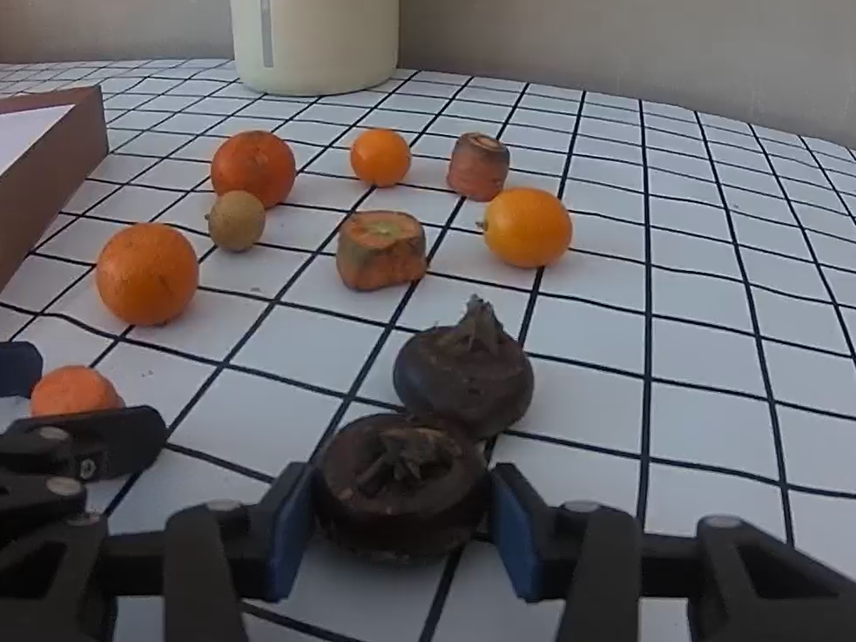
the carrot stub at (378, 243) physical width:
3.4 cm
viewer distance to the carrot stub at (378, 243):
24.4 cm
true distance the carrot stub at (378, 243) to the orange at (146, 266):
8.6 cm
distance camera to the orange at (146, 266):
22.0 cm
